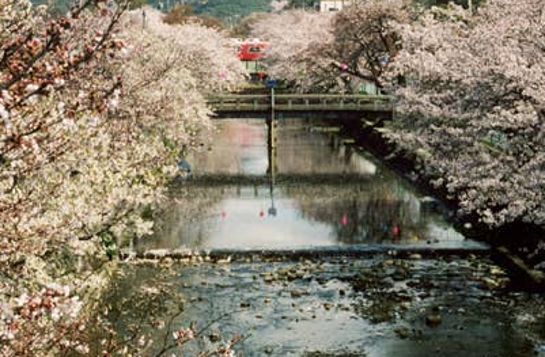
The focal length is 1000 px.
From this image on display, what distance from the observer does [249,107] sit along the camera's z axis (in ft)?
222

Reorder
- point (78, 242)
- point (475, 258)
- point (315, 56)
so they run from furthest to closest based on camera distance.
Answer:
point (315, 56) → point (475, 258) → point (78, 242)

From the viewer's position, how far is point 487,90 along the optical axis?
98.0 ft

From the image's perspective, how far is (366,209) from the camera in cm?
4508

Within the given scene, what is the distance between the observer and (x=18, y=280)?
16.5 meters

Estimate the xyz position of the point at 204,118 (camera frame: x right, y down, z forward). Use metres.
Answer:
(-4.02, -3.54, 59.02)

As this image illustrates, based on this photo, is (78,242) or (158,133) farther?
(158,133)

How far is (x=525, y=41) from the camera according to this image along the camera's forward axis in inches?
1117

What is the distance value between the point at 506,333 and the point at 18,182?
13.4 m

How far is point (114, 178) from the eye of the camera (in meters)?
21.4

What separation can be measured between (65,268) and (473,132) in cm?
1491

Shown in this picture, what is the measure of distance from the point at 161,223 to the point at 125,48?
3465cm

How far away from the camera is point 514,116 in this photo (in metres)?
25.0

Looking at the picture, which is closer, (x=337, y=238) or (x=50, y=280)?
(x=50, y=280)

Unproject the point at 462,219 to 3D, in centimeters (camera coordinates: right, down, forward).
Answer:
(770, 165, 4026)

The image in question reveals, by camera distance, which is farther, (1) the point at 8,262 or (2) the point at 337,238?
(2) the point at 337,238

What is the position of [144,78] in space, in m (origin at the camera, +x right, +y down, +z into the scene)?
(-5.94, -4.68, 46.38)

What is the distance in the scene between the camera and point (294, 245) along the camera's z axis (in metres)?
36.7

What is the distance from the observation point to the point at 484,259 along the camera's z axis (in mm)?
33899

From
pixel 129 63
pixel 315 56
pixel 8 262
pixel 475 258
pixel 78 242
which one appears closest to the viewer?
pixel 8 262

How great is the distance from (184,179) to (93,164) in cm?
3371

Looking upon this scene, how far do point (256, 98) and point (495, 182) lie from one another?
49650mm

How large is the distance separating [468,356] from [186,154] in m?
40.7
